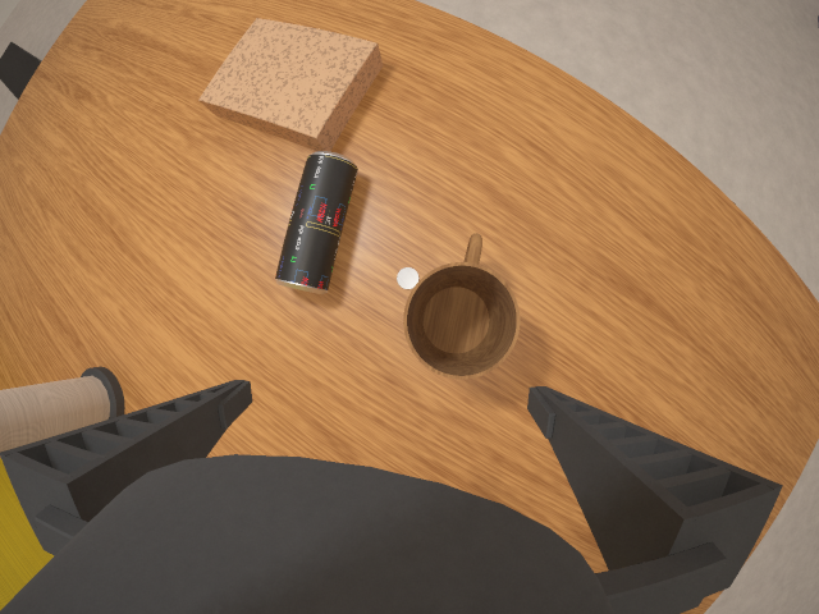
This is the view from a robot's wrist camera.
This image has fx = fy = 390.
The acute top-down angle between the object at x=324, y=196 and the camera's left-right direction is 77 degrees.
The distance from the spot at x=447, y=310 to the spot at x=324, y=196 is 15.9 cm.
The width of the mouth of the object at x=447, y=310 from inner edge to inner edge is 8.0 cm.
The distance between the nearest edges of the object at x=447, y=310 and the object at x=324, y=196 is 8.6 cm.
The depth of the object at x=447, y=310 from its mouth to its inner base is 10.0 cm.
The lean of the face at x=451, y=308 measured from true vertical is 90 degrees.
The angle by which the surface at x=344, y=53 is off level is 0 degrees.
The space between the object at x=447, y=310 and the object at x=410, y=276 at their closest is 1.7 cm.
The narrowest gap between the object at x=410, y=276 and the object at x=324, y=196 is 6.3 cm.
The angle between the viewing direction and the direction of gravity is 5 degrees.
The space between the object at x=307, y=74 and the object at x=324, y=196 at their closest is 1.4 cm.
